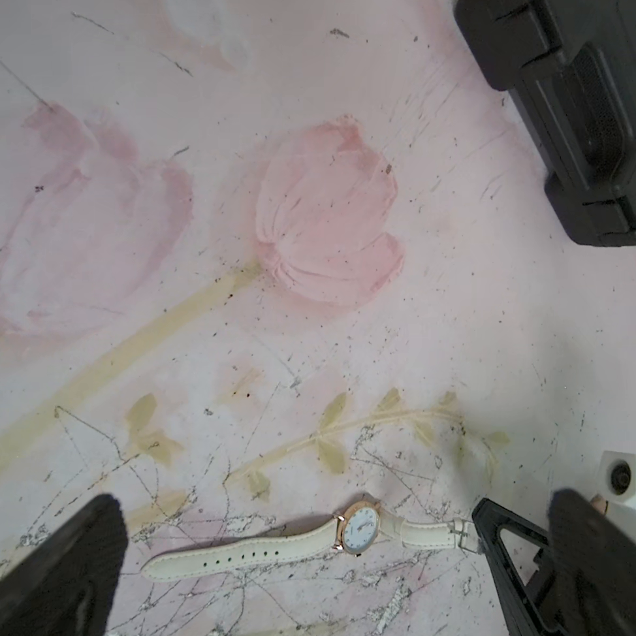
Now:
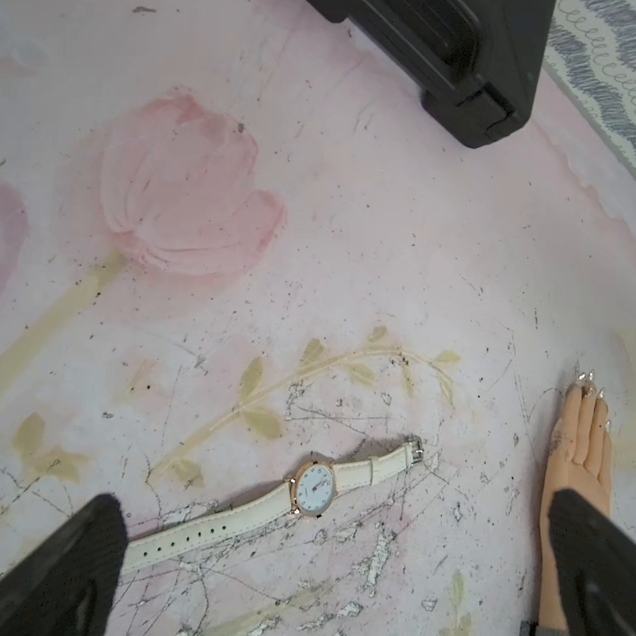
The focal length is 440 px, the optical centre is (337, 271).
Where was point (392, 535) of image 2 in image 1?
[408, 592]
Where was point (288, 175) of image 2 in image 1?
[415, 225]
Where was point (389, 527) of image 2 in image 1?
[407, 584]
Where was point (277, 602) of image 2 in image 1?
[298, 627]
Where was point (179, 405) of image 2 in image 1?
[269, 419]
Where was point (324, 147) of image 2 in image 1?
[452, 207]
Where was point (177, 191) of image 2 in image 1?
[320, 215]
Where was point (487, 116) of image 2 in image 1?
[609, 224]
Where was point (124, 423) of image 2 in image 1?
[219, 423]
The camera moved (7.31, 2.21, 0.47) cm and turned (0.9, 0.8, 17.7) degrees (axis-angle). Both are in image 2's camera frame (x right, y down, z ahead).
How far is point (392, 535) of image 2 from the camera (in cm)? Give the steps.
Match in image 1: (408, 592)
Lens distortion: small, but non-square pixels can throw off triangulation
Depth by eye ≈ 31.3 cm
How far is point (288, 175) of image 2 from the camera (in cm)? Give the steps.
Match in image 1: (415, 225)
Lens distortion: small
With the camera's turn undone = (415, 225) rotated by (-0.9, -0.8, -17.7) degrees = (392, 211)
Shift in x = 392 − 288 = 104 px
Pixels from centre = 392 − 337 = 55 px
Depth = (focal length × move right − pixels from centre × move ahead) / shift = (440 × 7.31 − 55 × 0.47) / 104 = (3216.4 − 25.85) / 104 = 3190.55 / 104 = 30.7 cm
